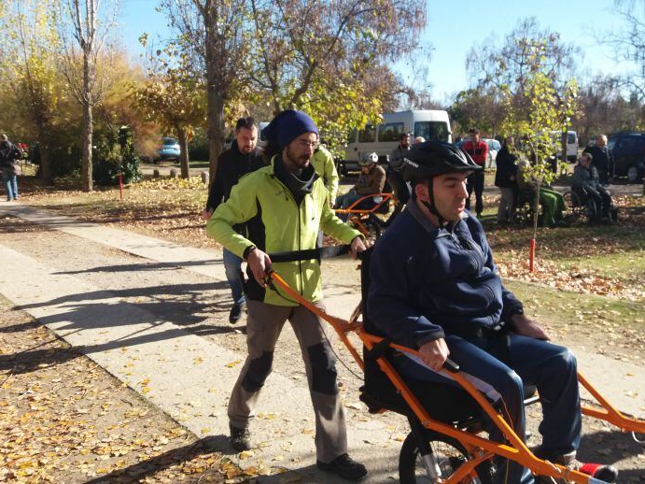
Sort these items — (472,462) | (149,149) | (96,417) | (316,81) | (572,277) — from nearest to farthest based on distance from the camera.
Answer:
(472,462), (96,417), (572,277), (316,81), (149,149)

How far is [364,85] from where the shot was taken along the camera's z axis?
1533 centimetres

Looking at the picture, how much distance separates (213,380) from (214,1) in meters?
11.9

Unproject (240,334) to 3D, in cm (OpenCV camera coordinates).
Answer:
(-86, 97, 673)

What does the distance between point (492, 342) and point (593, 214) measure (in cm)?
1183

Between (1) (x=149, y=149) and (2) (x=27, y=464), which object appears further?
(1) (x=149, y=149)

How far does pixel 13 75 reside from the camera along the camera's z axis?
2680cm

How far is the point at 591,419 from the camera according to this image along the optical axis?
4.55 meters

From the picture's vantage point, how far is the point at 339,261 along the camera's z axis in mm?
10493

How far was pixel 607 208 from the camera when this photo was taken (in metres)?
13.9

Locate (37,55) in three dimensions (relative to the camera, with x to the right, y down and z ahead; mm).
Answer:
(-12041, -7876, 27019)

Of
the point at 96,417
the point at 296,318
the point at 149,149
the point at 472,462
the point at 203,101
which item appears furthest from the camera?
the point at 149,149

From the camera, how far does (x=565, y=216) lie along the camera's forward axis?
14.1 meters

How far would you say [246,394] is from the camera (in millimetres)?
4049

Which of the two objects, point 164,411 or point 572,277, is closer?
point 164,411

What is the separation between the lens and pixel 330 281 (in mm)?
8938

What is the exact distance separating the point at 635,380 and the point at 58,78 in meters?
26.7

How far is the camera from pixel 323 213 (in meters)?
4.28

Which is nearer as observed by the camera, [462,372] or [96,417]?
[462,372]

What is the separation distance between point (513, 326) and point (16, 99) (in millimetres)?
28133

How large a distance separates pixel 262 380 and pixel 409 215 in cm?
160

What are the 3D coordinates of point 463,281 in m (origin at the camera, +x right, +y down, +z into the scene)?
(0.66, 0.18, 2.98)

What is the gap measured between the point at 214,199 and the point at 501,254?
6.27 meters
